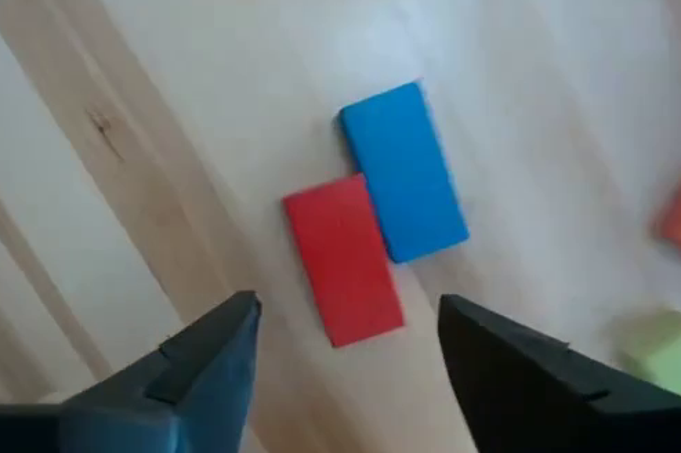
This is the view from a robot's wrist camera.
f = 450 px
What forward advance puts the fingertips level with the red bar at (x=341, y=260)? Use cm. 5.9 cm.
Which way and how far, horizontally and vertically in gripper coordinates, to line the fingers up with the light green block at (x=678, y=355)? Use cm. Right by 14.2 cm; down by 5.5 cm.
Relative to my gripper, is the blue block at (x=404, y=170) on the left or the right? Right.
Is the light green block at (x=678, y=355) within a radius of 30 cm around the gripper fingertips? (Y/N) Y.
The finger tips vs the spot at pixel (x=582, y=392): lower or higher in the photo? Higher.
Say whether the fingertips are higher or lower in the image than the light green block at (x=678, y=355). Higher.
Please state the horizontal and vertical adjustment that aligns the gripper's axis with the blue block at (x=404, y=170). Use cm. Right by 2.4 cm; up by 2.0 cm.
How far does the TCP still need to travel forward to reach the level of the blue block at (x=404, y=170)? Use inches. 2.7 in.
